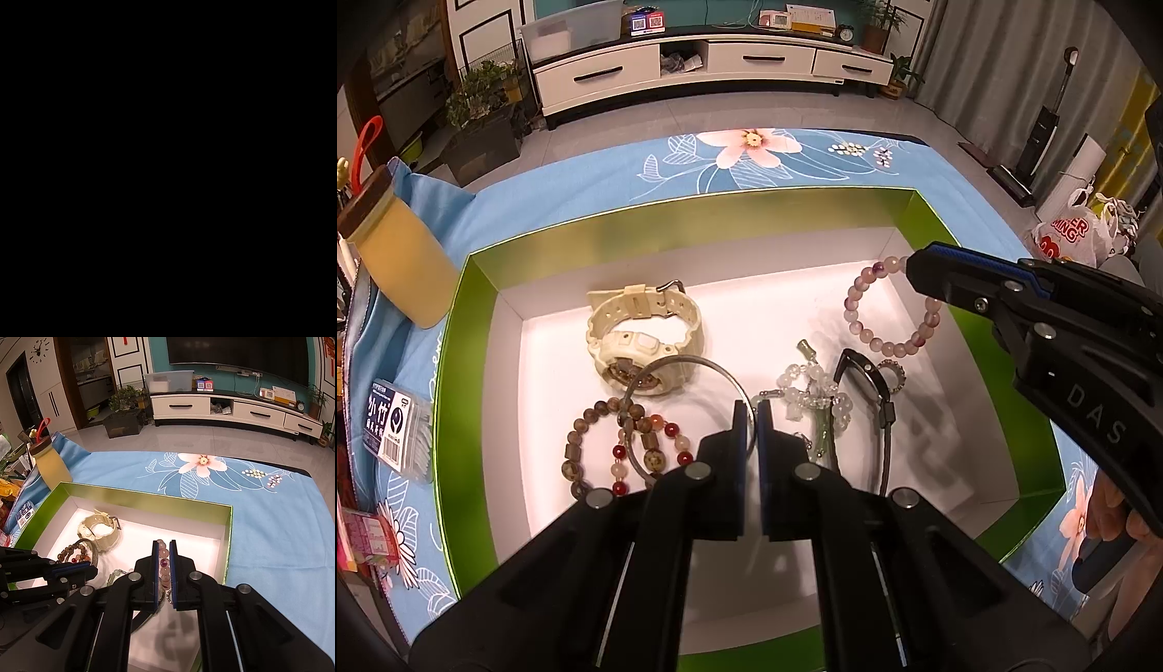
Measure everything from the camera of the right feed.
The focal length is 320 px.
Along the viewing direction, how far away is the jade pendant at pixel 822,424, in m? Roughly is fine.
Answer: Approximately 0.16 m.
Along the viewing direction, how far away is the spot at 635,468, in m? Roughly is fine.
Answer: Approximately 0.14 m.
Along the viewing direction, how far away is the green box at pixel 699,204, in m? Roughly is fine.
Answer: Approximately 0.15 m.
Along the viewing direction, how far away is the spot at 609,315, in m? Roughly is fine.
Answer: Approximately 0.18 m.
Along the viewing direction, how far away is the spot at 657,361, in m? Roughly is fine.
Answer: Approximately 0.14 m.
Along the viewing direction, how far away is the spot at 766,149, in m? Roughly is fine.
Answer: Approximately 0.31 m.
